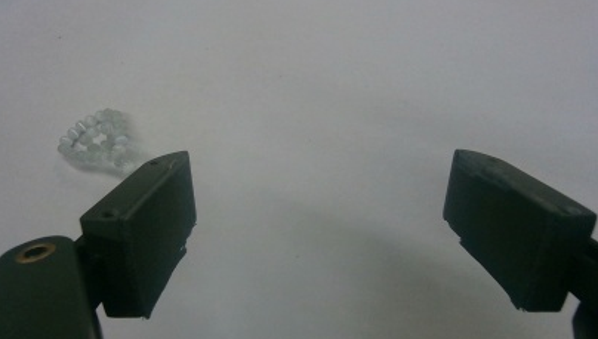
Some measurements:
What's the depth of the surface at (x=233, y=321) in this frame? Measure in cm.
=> 12.3 cm
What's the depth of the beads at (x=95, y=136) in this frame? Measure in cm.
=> 17.1 cm
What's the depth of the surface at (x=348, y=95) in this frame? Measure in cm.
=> 16.9 cm
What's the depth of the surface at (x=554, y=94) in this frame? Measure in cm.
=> 15.7 cm
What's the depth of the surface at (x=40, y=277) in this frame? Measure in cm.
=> 5.7 cm
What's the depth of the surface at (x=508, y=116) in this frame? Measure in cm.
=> 15.4 cm
